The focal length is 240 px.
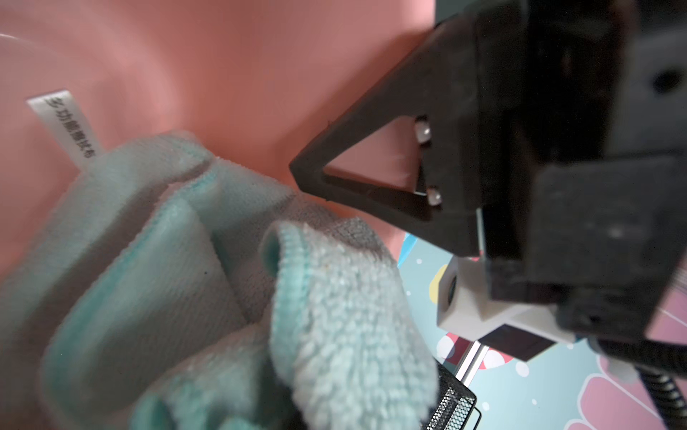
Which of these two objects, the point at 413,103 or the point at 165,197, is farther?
the point at 165,197

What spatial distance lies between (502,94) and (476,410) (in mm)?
695

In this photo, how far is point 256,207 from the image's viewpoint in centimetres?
10.9

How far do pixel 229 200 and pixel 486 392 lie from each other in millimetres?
738

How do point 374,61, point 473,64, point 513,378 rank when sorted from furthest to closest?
point 513,378 → point 374,61 → point 473,64

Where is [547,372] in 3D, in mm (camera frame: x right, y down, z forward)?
(503, 366, 579)

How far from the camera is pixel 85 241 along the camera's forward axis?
3.65 inches

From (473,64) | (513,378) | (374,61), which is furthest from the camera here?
(513,378)

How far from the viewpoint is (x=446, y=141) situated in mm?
68

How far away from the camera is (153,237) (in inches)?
3.41

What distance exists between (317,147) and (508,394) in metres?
0.76

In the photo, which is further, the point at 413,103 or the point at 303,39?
the point at 303,39

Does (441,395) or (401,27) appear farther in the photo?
(441,395)

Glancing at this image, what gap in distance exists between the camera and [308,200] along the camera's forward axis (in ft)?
0.37

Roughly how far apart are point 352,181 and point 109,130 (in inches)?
4.88

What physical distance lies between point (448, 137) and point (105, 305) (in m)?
0.11

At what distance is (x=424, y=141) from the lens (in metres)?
0.07

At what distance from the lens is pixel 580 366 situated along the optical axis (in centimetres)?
57.7

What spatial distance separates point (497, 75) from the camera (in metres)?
0.06

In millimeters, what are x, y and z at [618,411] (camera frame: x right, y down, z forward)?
(632, 424, 542)

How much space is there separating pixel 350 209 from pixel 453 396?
1.563ft

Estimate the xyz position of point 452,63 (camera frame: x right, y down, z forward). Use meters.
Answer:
(0.029, -0.034, 0.061)

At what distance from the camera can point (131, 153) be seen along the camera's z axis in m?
0.11
